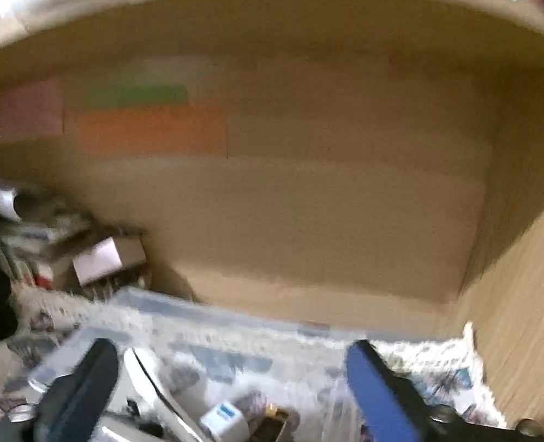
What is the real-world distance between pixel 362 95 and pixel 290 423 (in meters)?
0.320

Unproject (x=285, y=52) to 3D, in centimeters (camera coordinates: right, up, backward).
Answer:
(1.8, 17.4, -31.8)

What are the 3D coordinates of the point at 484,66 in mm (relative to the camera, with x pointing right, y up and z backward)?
(207, 152, -252)

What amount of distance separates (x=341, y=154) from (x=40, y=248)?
0.345 m

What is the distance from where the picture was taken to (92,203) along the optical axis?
40.8 cm

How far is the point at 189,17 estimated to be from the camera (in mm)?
196

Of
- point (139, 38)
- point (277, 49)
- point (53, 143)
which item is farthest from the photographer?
point (53, 143)

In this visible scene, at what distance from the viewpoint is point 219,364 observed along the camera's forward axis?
32.5cm

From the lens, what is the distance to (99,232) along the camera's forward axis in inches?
14.32

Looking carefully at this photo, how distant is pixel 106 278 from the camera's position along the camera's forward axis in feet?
1.192

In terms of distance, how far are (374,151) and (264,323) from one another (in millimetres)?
218

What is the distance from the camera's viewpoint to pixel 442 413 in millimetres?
69

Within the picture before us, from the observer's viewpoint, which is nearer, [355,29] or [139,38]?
[355,29]

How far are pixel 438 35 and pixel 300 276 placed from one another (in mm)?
300

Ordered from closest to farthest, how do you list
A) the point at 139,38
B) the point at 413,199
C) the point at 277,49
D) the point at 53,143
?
the point at 139,38 → the point at 277,49 → the point at 413,199 → the point at 53,143

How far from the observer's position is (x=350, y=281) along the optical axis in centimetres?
39.1

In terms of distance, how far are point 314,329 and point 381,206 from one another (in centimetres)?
15.6

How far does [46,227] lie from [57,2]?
0.288 m

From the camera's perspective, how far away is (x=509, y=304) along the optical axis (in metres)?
0.255

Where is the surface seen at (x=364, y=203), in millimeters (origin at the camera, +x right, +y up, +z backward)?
(101, 21, -359)

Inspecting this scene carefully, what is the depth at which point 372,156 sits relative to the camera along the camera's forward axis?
34.1 centimetres

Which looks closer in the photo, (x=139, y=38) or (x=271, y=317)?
(x=139, y=38)

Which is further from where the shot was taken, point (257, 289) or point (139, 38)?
point (257, 289)
